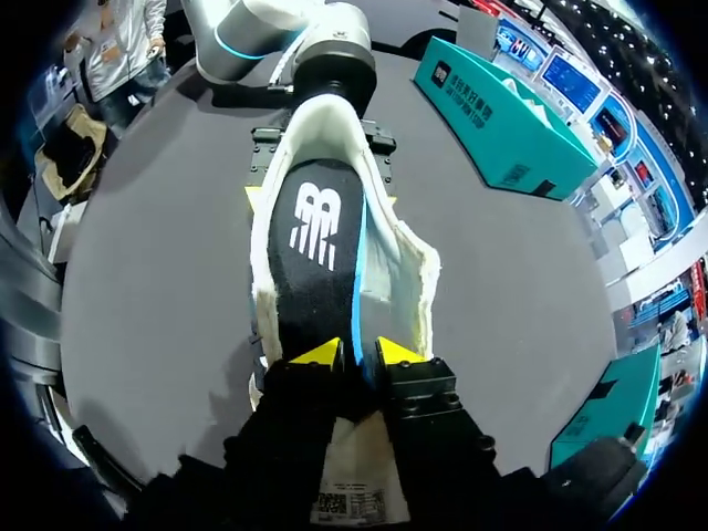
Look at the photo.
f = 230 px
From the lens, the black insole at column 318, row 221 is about 13 cm away.
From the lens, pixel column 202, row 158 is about 22 cm away.
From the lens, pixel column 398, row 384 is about 8 cm away.
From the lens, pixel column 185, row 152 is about 22 cm away.
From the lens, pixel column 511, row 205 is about 31 cm away.
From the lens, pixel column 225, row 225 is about 20 cm away.
